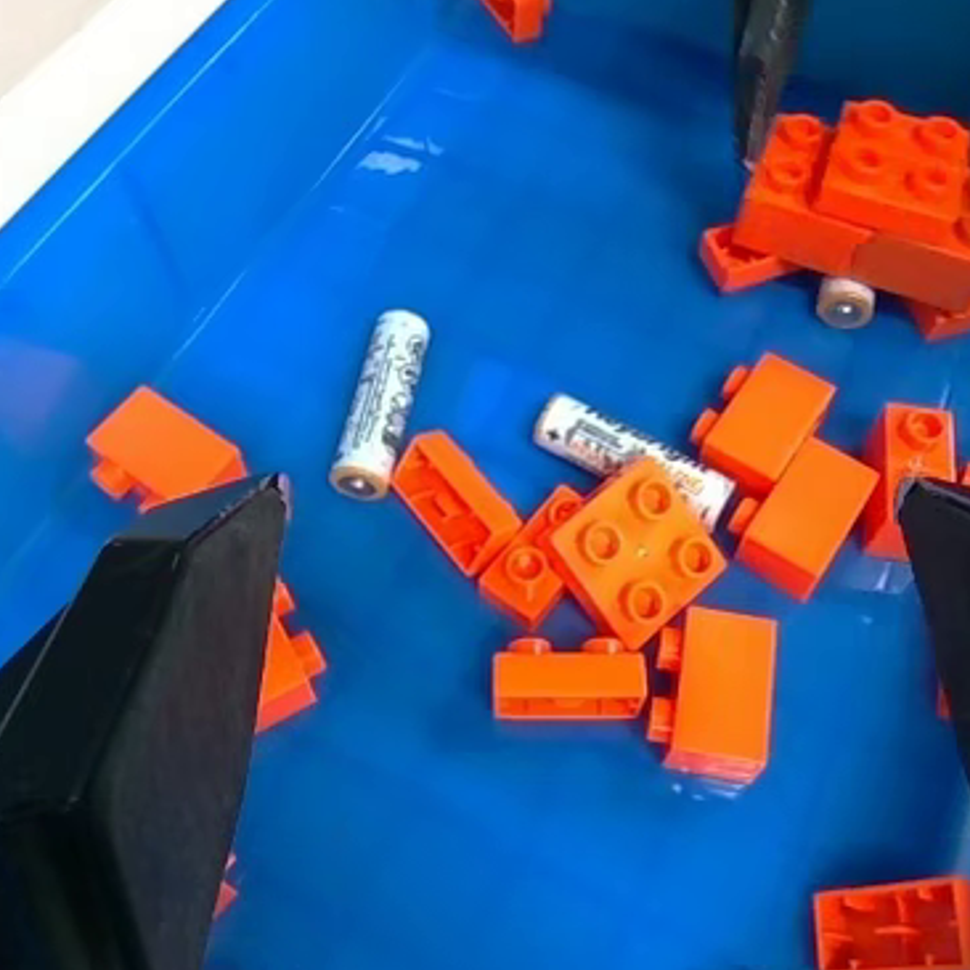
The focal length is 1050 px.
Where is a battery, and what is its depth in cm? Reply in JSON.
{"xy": [367, 454], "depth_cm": 23.2}
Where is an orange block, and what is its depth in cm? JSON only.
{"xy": [443, 488], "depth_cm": 23.6}
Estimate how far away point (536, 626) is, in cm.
22.4
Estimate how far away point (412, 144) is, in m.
0.294
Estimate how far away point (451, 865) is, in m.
0.202
